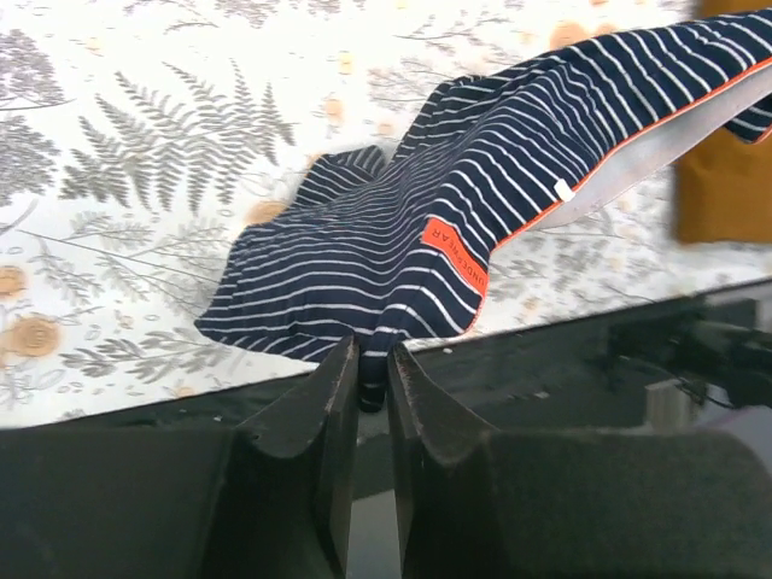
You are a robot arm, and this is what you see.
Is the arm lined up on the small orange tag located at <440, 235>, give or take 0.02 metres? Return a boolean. false
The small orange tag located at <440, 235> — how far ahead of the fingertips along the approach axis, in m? about 0.027 metres
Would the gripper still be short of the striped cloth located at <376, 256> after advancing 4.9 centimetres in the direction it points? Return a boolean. false
